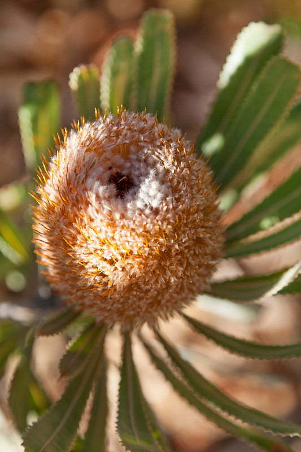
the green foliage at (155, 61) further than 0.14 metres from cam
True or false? True
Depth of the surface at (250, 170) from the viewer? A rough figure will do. 0.33 metres
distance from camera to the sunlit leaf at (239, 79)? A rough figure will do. 0.32 metres
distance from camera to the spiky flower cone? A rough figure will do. 0.24 metres
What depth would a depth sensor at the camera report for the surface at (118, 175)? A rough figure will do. 0.25 metres
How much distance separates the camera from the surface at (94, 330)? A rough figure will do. 0.30 metres
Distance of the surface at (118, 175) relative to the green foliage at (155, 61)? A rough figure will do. 0.10 metres
